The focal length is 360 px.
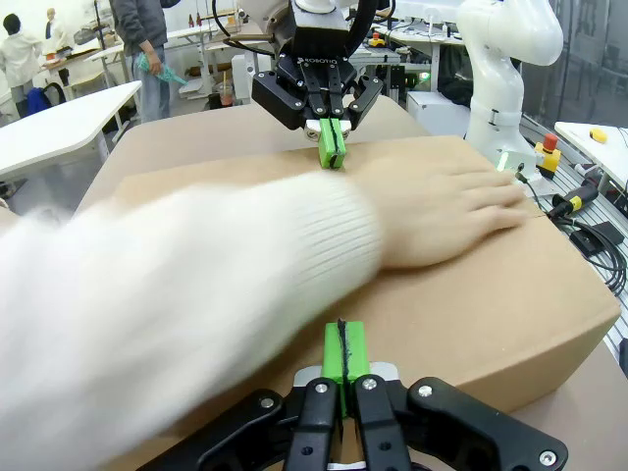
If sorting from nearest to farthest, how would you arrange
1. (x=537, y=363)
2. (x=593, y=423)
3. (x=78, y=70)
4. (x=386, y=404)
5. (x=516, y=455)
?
(x=516, y=455)
(x=386, y=404)
(x=537, y=363)
(x=593, y=423)
(x=78, y=70)

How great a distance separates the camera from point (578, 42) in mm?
2159

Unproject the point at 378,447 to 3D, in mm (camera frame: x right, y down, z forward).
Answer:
(15, 49, 73)

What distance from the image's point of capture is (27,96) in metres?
2.164

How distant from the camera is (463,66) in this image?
1.969m

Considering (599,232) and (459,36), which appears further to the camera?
(459,36)

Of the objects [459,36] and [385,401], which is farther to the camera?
[459,36]

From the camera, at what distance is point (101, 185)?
1.676 feet

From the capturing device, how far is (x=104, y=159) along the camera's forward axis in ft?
3.139

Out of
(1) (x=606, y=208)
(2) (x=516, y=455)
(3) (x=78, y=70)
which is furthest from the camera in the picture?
(3) (x=78, y=70)

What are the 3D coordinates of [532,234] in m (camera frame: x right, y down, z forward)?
(0.158, -0.004, 0.223)

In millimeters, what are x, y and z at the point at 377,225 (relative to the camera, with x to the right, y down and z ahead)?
(33, -7, 178)

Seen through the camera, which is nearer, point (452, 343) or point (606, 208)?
point (452, 343)

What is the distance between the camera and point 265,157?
318 mm

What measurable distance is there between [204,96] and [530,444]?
4247 mm

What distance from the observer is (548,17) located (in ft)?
1.389

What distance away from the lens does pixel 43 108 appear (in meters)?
2.328

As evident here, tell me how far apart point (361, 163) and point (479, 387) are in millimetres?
208

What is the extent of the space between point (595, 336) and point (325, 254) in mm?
183

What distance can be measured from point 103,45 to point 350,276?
4178 mm

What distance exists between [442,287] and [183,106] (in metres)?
3.974

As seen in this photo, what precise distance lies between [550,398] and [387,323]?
0.609ft

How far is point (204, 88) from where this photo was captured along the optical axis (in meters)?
3.557
